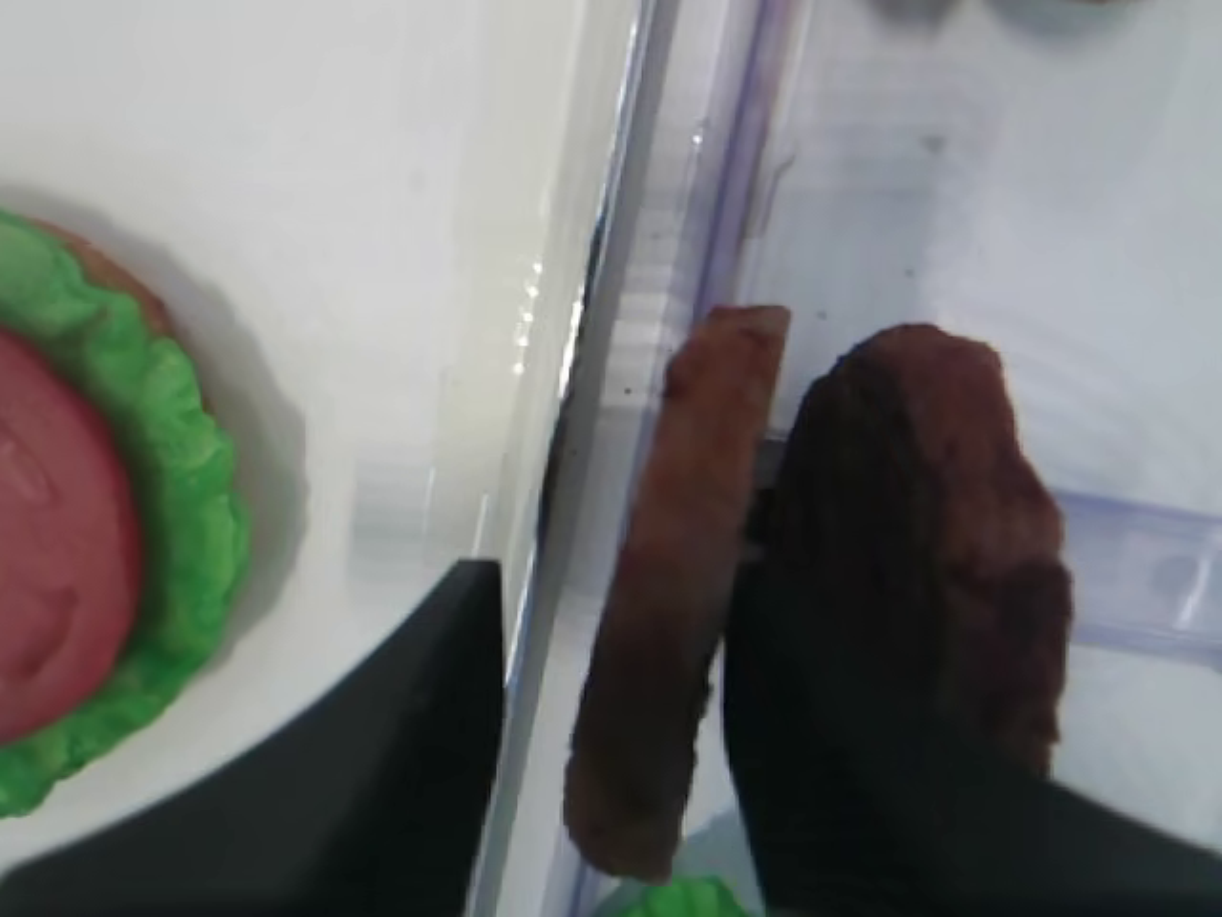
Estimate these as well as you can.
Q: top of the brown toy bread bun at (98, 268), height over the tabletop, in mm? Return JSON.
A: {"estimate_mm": 16}
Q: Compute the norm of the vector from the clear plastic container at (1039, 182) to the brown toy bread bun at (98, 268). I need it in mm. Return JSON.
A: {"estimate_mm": 181}
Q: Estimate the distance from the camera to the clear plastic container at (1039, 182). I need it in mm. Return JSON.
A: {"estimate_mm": 192}
